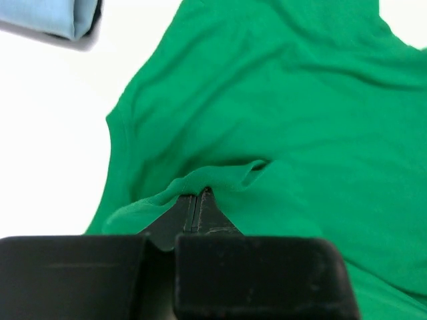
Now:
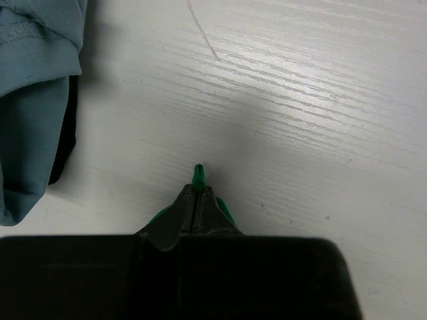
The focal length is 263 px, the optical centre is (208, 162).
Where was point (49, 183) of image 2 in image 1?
[83, 37]
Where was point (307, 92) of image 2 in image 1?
out of view
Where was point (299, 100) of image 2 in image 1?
out of view
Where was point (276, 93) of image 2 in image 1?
out of view
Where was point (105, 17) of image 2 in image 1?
out of view
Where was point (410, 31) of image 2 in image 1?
out of view
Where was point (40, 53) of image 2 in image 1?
out of view
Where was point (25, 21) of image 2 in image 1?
out of view
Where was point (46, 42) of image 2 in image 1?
out of view
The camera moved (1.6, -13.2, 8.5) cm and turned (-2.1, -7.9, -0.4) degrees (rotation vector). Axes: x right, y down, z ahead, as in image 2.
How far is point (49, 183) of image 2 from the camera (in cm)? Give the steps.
Match in image 1: (83, 37)
Lens distortion: small
With the camera's turn undone = (83, 37) rotated by (2.1, 7.9, 0.4) degrees = (124, 31)
Parallax in y = 31 − 183 = -152 px
Pixels from centre = 31 − 162 = -131 px
Depth = (focal length × move down − pixels from centre × move ahead) / parallax = (263 × (-13.2) − (-131) × 8.5) / (-152) = (-3471.6 − (-1113.5)) / (-152) = -2358.1 / (-152) = 15.5 cm
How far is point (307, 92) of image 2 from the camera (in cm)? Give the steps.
Match in image 1: out of view, so can't triangulate
Depth by eye ≈ 13.4 cm
